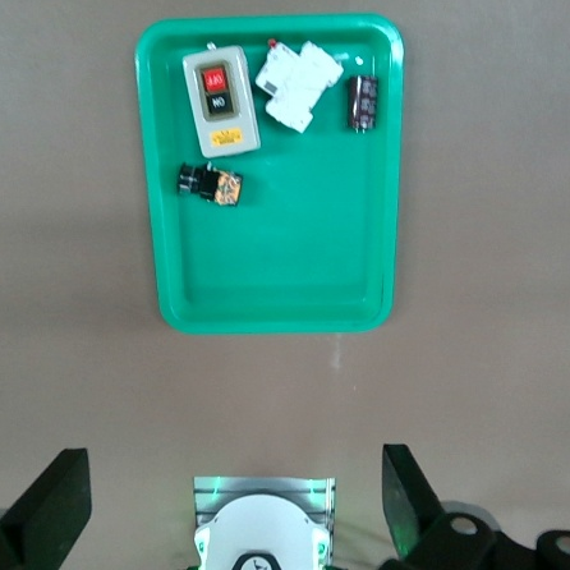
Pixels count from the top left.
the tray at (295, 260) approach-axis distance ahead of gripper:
16.1in
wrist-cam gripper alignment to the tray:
1.6in to the right; 1.4in up
